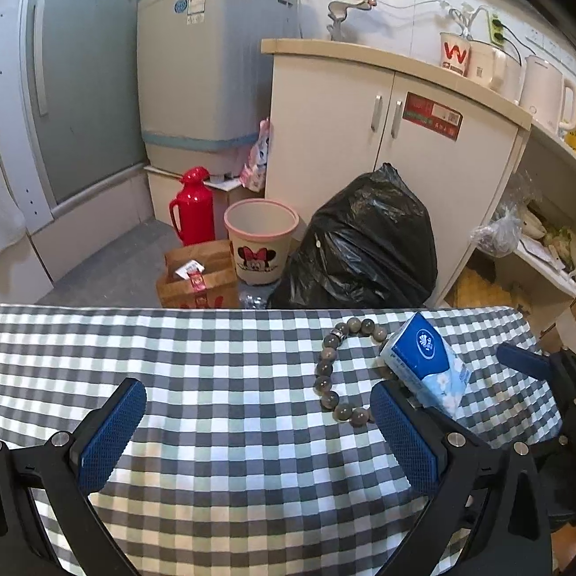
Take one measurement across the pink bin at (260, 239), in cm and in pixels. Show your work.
Real span ≈ 30.5 cm
Edge pixels: (261, 198), (261, 286)
Apparent span = 286 - 198 = 88 px
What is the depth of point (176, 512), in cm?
11.4
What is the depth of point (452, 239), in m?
0.600
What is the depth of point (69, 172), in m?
0.766
